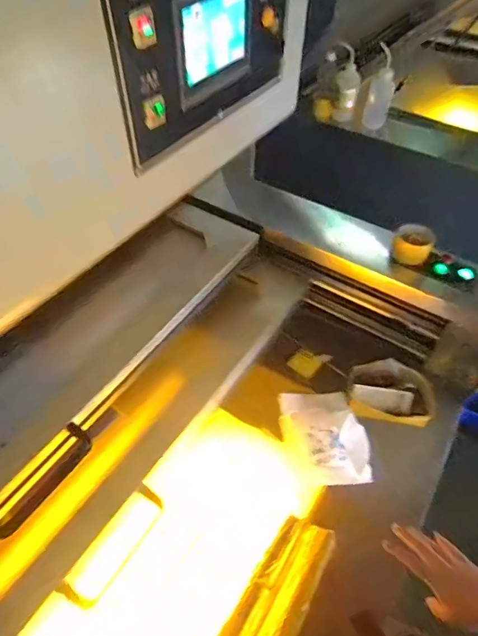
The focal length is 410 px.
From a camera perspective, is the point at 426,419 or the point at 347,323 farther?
the point at 347,323

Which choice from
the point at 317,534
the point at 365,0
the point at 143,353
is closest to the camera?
the point at 317,534

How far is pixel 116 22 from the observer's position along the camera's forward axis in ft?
1.538

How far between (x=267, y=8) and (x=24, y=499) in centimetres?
87.8

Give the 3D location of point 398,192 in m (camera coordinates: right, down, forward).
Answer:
(0.587, -0.463, 1.516)

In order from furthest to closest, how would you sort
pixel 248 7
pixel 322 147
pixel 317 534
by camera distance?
pixel 322 147
pixel 317 534
pixel 248 7

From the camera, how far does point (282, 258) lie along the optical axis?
1039 mm

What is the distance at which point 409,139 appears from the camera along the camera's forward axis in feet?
4.383

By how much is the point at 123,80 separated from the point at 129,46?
3.7 centimetres

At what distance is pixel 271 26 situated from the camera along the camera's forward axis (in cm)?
69.8

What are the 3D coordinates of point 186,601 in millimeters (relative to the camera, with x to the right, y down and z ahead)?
(-99, 535, 775)

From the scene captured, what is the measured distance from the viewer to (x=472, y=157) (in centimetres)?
131.1

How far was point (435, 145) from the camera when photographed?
52.26 inches

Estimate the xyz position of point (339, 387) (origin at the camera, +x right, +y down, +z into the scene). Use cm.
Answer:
(26.1, 18.1, 106.9)

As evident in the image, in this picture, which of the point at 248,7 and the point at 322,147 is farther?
the point at 322,147

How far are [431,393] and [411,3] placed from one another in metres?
1.440

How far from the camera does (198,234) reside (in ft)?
3.469

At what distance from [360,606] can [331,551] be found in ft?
0.280

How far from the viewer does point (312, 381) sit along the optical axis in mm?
1088

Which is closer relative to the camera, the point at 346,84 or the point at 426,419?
the point at 426,419

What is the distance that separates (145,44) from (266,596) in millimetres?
832

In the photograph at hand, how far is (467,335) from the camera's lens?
0.902 m

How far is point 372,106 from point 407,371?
857mm
